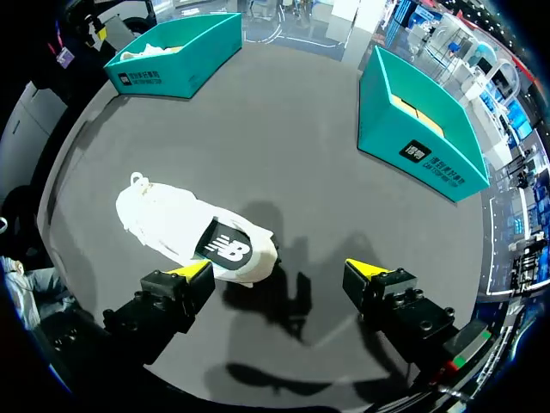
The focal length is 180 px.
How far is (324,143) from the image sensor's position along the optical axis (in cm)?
34.8

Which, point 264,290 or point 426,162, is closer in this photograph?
point 264,290

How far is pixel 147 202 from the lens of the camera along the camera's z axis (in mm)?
209

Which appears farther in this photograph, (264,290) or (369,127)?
(369,127)

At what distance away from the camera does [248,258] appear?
230mm

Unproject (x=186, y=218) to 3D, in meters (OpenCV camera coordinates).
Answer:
(-0.106, 0.023, 0.191)

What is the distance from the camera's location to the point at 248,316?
24.1 centimetres

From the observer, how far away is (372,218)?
1.008 feet

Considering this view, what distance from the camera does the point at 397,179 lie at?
13.34 inches

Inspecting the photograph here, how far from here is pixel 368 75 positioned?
358 millimetres

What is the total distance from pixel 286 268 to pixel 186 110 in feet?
1.295

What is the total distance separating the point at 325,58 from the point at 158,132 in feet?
1.794

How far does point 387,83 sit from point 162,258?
505 mm

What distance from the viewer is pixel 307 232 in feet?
0.954

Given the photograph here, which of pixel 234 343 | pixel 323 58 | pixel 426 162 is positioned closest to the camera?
pixel 234 343

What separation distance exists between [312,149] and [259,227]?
0.180m

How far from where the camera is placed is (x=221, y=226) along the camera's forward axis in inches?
9.47

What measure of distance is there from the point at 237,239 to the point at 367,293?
19.0 cm

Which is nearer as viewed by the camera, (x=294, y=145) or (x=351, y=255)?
(x=351, y=255)

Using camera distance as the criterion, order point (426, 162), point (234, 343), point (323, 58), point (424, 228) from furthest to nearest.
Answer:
point (323, 58) > point (424, 228) > point (426, 162) > point (234, 343)

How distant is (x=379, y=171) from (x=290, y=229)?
0.741 feet

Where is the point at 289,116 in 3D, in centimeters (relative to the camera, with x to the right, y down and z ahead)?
(2.2, -17.5, 36.2)

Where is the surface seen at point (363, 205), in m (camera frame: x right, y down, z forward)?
(0.158, 0.012, 0.313)
